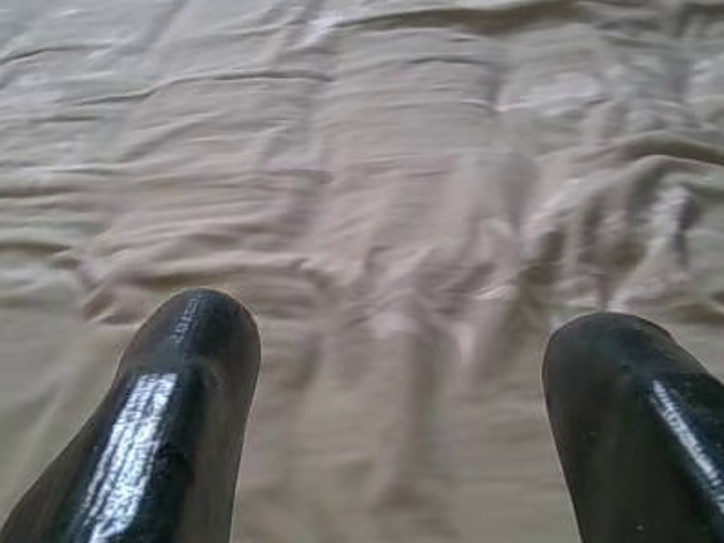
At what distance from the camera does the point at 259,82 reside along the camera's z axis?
601 millimetres

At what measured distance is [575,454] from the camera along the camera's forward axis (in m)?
0.095

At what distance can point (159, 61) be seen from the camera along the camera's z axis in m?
0.636

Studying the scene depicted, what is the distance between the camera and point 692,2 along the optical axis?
0.635 meters

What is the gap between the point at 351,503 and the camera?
32.2 cm

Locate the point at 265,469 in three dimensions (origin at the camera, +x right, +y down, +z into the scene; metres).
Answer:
(-0.045, 0.092, 0.338)

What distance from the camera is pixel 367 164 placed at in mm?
511

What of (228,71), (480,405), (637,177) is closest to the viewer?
(480,405)

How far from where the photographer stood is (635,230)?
0.439 m

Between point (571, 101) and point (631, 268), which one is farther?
point (571, 101)

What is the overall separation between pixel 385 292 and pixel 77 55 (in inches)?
16.22

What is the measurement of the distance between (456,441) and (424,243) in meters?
0.139

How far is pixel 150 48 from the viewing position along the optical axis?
65.5 centimetres

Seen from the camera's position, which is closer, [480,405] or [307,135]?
[480,405]

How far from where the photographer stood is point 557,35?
2.041 feet

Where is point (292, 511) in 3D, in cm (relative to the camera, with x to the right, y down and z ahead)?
(-3.1, 10.7, 32.2)

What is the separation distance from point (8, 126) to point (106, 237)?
0.181 m

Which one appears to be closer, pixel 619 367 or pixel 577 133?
pixel 619 367

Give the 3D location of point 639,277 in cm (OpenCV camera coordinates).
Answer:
(15.4, 0.4, 41.1)

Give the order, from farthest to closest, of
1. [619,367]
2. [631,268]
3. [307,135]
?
[307,135], [631,268], [619,367]

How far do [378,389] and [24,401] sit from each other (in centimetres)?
18.4

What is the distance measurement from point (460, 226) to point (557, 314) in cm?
8.7

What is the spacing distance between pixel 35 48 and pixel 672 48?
550 millimetres
